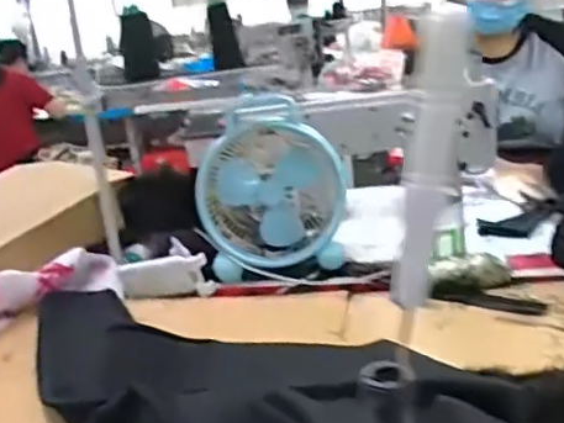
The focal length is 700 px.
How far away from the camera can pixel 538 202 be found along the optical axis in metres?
1.168

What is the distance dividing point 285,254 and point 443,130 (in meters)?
0.330

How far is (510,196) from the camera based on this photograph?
3.930ft

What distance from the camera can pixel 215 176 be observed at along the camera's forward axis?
1.043m

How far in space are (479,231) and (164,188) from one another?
56.6 centimetres

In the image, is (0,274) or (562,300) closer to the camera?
(562,300)

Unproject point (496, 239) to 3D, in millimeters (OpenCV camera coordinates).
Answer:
(316, 42, 1044)

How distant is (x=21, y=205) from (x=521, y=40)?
41.88 inches

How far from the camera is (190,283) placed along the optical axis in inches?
39.35

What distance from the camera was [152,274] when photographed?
1004 mm

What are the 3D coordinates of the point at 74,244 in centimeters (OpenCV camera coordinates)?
(-31.5, 5.1, 104.2)

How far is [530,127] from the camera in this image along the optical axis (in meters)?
1.501

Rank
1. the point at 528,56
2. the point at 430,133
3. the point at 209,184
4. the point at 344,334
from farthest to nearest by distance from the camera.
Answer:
1. the point at 528,56
2. the point at 430,133
3. the point at 209,184
4. the point at 344,334

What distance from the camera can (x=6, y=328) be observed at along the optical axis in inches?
36.20

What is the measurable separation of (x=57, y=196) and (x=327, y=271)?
60.5cm

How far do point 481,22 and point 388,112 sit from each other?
41.2 centimetres

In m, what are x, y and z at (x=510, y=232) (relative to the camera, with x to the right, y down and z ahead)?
(0.348, 0.032, 1.083)

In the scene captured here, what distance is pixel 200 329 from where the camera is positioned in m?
0.830

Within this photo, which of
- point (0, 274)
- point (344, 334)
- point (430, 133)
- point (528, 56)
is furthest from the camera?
point (528, 56)

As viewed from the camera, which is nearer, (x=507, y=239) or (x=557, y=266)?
(x=557, y=266)

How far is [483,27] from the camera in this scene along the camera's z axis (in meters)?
1.428

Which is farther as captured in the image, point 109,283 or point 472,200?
point 472,200

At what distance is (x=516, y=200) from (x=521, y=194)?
1.5 centimetres
